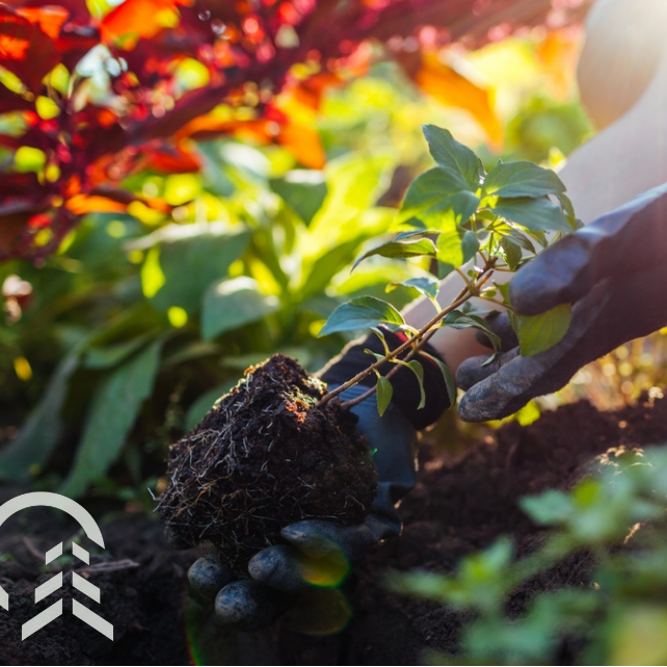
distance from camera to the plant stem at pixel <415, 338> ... 16.2 inches
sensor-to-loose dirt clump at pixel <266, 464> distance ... 16.0 inches
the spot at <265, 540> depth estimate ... 16.1 inches
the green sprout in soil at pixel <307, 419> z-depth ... 16.4 inches
